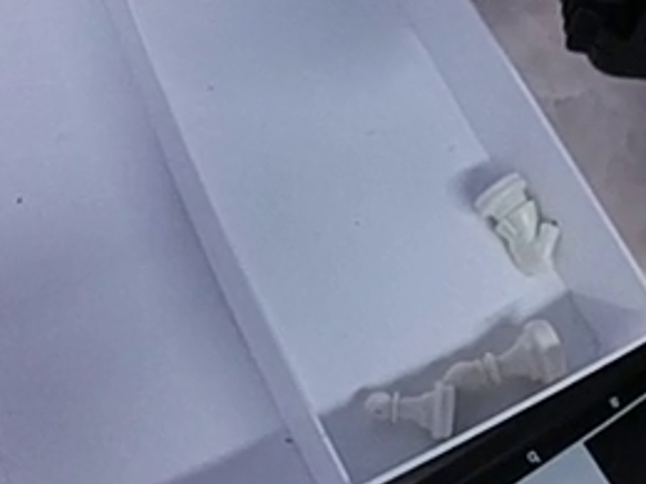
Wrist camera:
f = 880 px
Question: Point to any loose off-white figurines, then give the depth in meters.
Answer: (523, 222), 0.269 m

